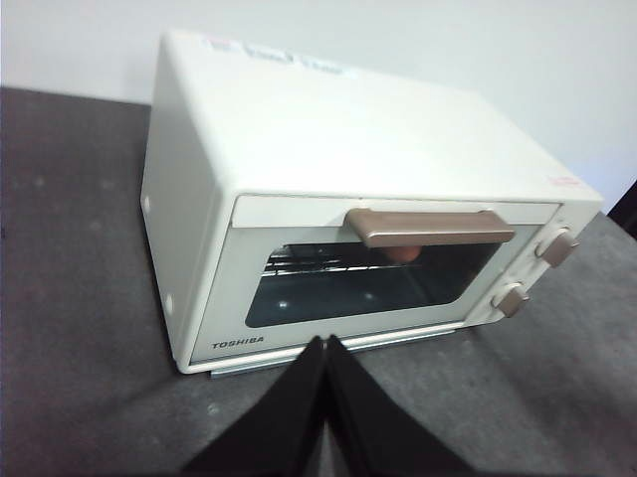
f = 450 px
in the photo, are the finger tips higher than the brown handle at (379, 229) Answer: No.
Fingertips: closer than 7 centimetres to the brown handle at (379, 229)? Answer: No.
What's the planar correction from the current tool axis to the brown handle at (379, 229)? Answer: Right by 3.2 centimetres / down by 2.1 centimetres.
